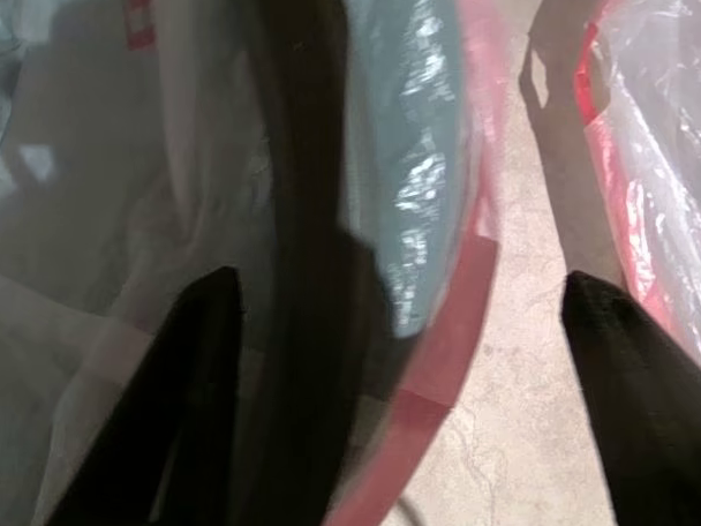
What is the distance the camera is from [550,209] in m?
0.428

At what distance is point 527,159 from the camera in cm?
42.3

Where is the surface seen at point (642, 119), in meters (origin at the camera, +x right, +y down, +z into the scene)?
(0.137, -0.067, 0.353)

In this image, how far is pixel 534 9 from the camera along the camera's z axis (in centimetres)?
42.0

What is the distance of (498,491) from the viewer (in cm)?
43.4

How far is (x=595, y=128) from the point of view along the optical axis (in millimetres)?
365

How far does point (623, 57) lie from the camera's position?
0.352 meters

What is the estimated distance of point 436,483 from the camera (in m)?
0.425

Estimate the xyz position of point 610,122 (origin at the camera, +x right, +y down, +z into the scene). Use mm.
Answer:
(123, -66, 358)

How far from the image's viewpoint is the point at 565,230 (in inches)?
16.94

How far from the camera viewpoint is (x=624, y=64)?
35.2cm

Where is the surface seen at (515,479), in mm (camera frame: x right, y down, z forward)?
(99, 130, 436)
